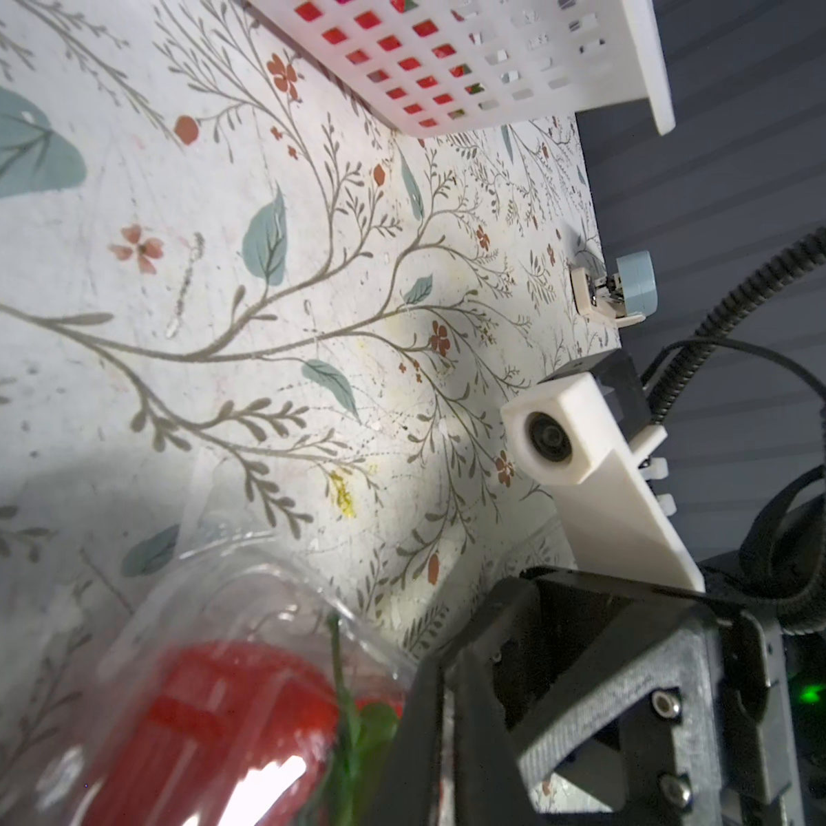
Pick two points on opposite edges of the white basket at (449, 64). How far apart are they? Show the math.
Real span ≈ 11.1 cm
Edges: (327, 68), (665, 68)
Apparent span = 665 - 327 = 338 px
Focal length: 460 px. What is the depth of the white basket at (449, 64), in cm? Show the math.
Depth = focal length * real span / apparent span = 460 * 11.1 / 338 = 15.1 cm
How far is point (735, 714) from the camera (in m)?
0.130
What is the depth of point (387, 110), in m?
0.186
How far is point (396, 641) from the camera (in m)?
0.155
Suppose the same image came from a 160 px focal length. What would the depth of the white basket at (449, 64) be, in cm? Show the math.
Depth = focal length * real span / apparent span = 160 * 11.1 / 338 = 5.3 cm
